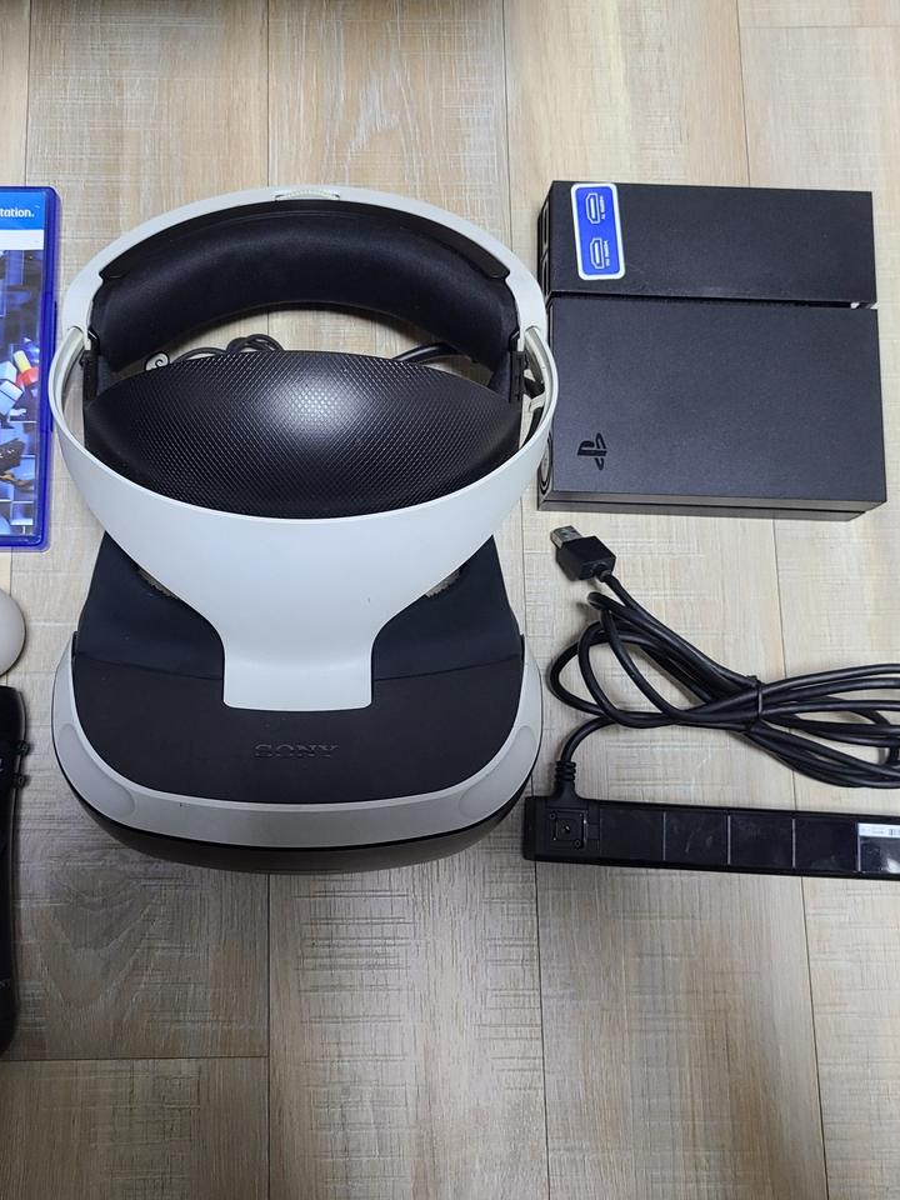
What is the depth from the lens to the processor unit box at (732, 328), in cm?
53.7
